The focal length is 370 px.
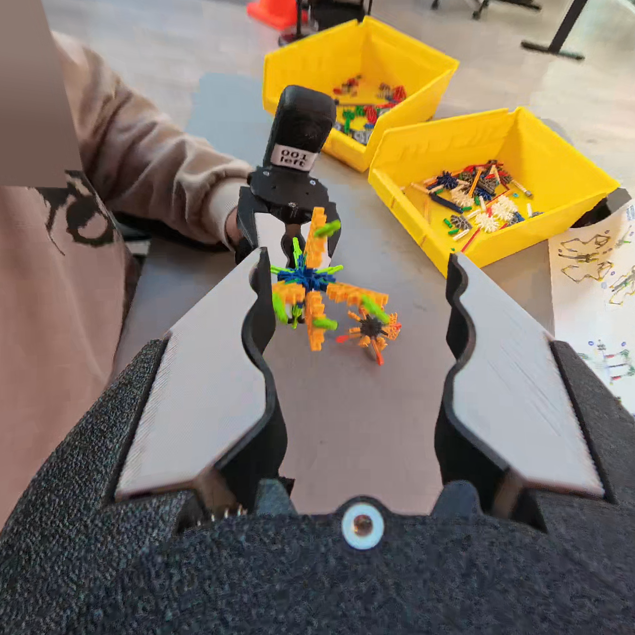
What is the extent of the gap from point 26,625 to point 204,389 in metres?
0.039

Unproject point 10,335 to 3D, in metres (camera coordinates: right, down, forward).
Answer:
(-0.213, 0.011, 0.294)

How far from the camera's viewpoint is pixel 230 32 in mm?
2196

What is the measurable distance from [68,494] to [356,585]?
0.049 metres

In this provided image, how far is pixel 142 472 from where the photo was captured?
69mm

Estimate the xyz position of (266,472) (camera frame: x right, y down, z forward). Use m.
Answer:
(-0.009, 0.031, 0.077)

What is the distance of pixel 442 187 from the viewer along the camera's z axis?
561mm

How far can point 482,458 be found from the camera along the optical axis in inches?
2.53

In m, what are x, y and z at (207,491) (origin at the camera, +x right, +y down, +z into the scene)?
(-0.017, 0.029, 0.067)

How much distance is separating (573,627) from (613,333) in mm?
515

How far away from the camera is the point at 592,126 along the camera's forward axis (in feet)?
6.801

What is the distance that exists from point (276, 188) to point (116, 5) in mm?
2777

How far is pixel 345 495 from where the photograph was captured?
34.3 centimetres

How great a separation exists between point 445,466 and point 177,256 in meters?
0.452

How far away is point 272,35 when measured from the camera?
224.0 cm

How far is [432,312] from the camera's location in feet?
1.479

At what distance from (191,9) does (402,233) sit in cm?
269.8

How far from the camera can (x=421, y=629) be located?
4.4cm
